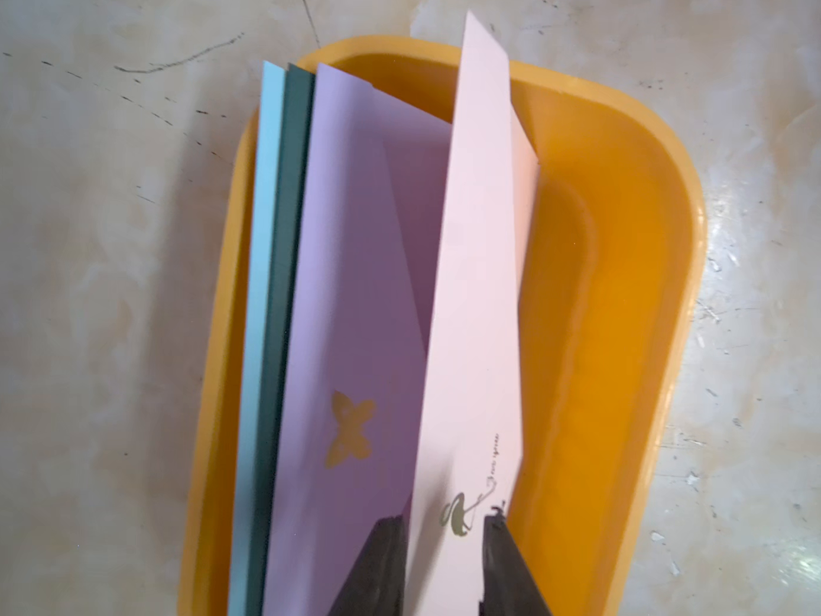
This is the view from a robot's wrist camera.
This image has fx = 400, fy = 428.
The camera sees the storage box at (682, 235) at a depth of 0.142 m.
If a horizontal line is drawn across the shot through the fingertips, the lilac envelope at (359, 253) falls above it.
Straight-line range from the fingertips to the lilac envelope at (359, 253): 0.085 m.
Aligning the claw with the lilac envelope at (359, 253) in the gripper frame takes 0.025 m to the left and 0.045 m up.
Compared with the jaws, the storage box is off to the right.
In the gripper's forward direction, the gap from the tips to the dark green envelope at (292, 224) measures 0.065 m.
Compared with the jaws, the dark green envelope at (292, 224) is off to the left.
